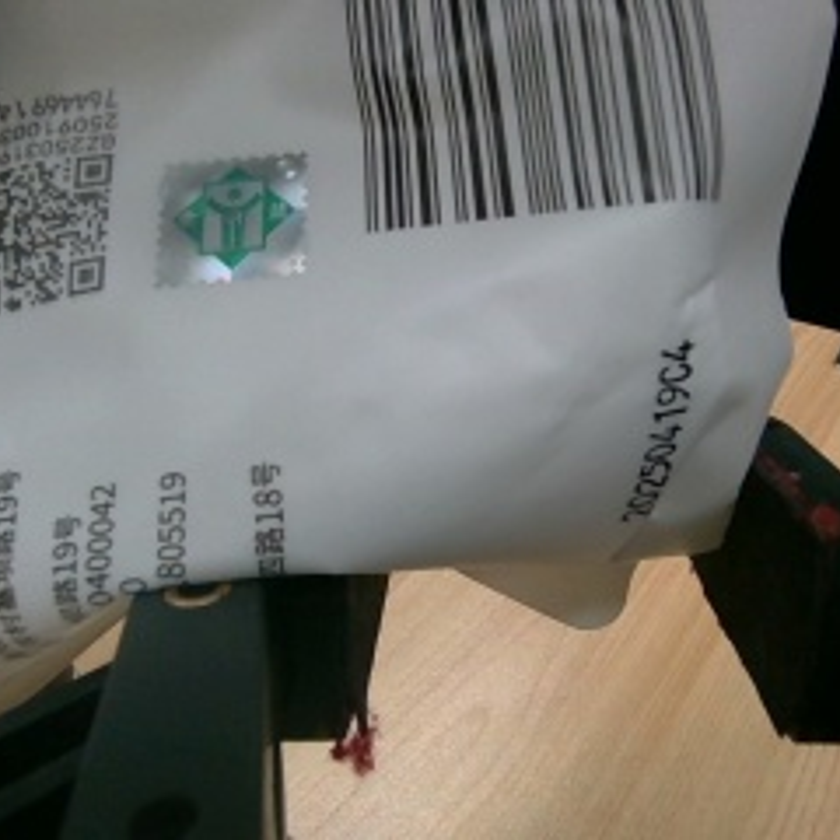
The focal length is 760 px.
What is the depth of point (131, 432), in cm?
6.2
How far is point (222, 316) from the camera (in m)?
0.062
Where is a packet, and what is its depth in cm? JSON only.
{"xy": [306, 306], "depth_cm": 6.1}
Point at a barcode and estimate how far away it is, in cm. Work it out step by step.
Location: (537, 99)
Edge pixels: (363, 116), (715, 84)
Size in the image = √((715 − 363)² + (116 − 84)²) = 353 px
Physical size ≈ 2.8 cm
Distance = focal length × physical size ÷ size in the image = 760 × 2.8 ÷ 353 = 6.0 cm
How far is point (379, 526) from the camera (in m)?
0.061
